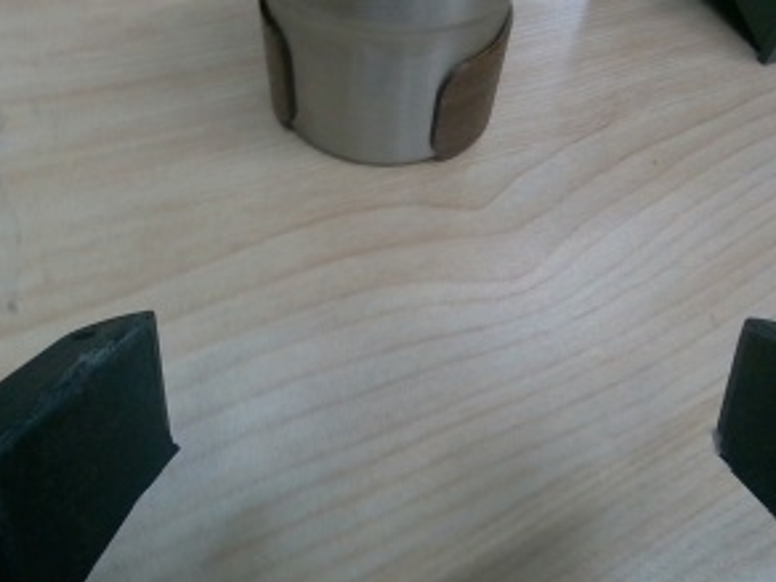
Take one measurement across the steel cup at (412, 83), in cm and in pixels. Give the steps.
Physical size ~ 6.4 cm
Opposite edges: (269, 83), (498, 83)
Size in the image = 498 - 269 = 229 px
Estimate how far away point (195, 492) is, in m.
0.121
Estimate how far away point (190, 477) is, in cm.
12.3
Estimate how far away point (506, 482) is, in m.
0.126
